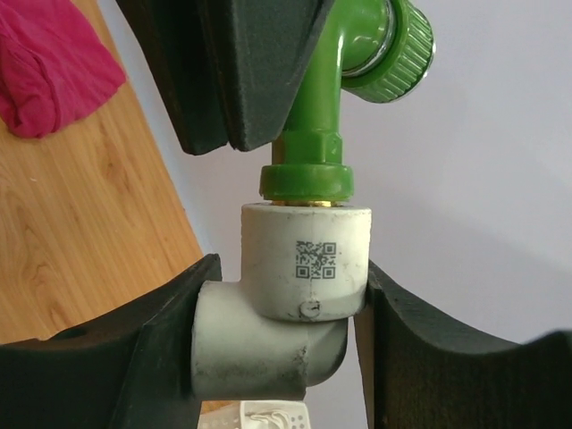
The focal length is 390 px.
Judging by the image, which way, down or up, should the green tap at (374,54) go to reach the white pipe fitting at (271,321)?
down
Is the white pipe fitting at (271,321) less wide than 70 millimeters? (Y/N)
Y.
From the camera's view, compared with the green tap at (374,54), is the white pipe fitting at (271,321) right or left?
left
